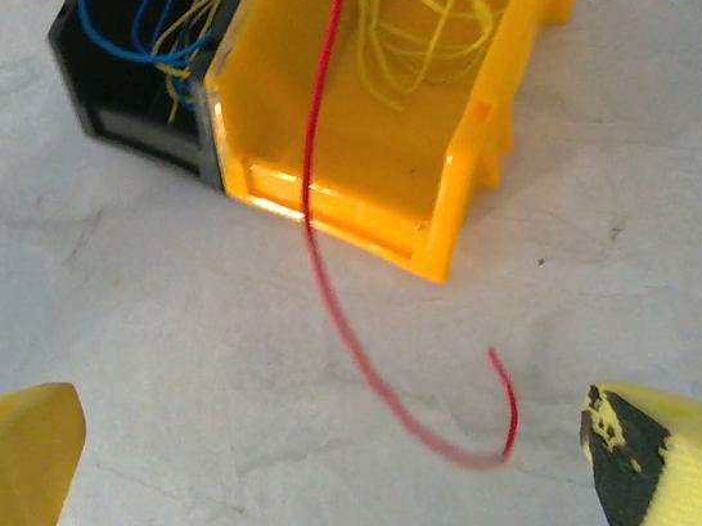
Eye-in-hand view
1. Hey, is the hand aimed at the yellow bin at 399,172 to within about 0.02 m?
No.
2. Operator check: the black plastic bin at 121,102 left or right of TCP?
Left.
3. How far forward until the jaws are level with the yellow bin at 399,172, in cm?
About 17.2 cm.
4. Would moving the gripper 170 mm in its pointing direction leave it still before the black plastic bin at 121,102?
Yes.
